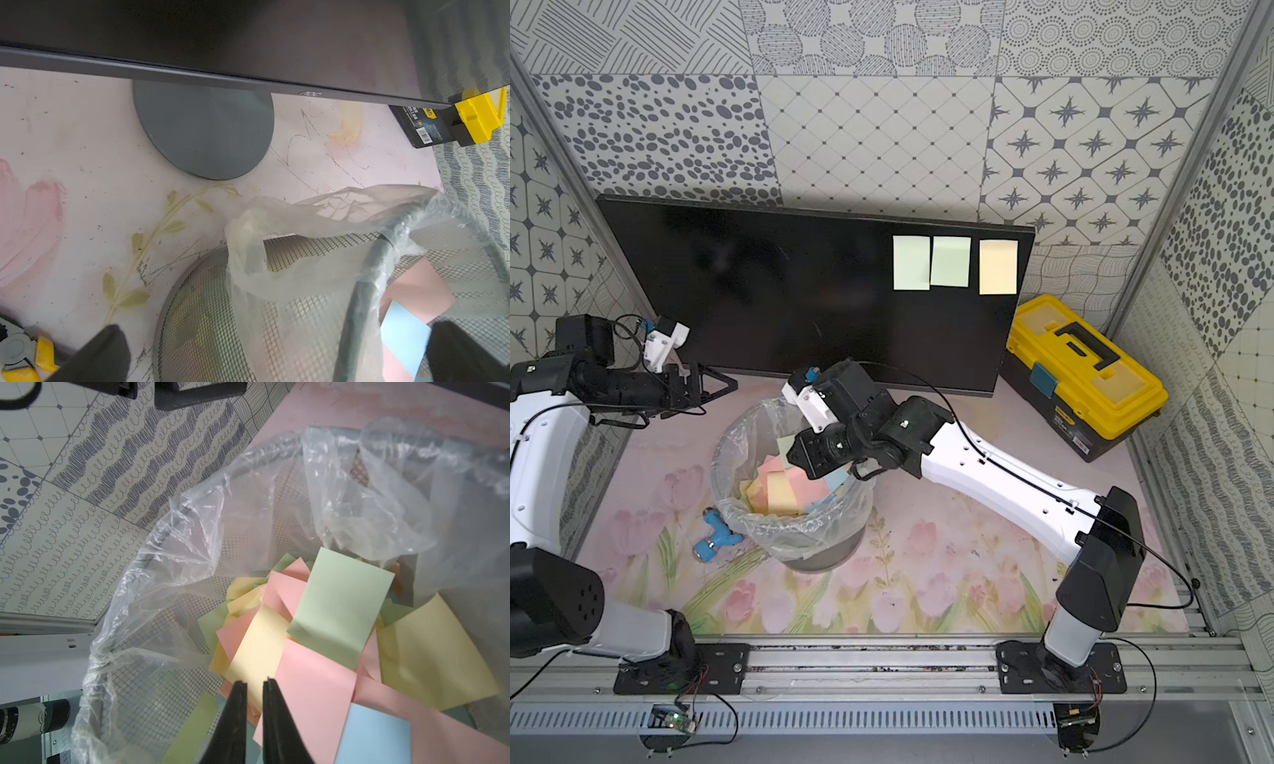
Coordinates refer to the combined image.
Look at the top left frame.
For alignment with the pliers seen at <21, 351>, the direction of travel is left.
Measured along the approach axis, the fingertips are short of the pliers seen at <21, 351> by 10 cm.
